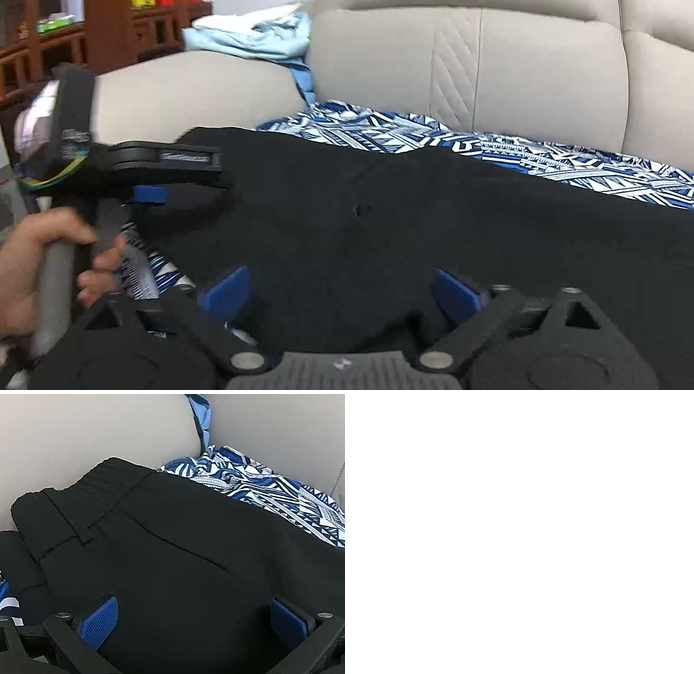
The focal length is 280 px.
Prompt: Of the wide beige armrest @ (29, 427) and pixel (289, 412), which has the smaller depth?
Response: the wide beige armrest @ (29, 427)

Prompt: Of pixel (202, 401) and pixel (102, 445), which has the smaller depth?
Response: pixel (102, 445)

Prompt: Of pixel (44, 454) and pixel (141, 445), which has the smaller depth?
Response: pixel (44, 454)

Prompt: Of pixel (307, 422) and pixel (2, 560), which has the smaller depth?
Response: pixel (2, 560)

